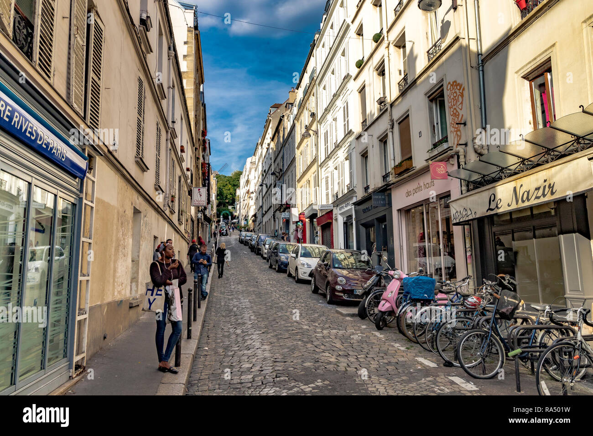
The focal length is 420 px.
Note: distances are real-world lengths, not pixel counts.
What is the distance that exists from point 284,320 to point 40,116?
6.52 m

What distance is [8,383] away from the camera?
3883 mm

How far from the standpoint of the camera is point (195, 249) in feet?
56.5

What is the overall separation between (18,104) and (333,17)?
2450 cm

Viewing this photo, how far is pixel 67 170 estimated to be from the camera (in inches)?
197

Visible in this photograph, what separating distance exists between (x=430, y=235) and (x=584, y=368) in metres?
9.67

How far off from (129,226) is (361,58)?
15594 mm

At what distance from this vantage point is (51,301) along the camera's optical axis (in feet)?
16.0

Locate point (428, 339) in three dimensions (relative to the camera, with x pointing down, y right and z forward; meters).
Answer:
(2.00, 2.16, 6.93)

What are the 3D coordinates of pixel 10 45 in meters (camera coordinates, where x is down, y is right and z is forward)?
(-1.54, -2.56, 3.79)

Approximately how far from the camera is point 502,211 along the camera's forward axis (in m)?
8.66

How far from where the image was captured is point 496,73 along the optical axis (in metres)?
10.5

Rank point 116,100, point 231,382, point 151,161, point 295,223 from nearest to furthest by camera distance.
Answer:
point 231,382 → point 116,100 → point 151,161 → point 295,223

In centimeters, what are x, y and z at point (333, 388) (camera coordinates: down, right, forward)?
(199, 44, 495)

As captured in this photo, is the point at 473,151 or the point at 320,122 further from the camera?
the point at 320,122

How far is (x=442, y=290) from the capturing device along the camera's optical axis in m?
8.19

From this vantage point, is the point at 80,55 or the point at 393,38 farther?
the point at 393,38

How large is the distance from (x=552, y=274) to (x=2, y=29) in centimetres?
955

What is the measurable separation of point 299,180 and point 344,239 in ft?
44.0

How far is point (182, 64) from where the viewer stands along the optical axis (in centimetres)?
2709

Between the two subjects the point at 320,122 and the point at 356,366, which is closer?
the point at 356,366

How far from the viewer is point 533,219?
9.00 m

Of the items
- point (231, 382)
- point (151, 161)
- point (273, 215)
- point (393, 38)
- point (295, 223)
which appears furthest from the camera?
point (273, 215)
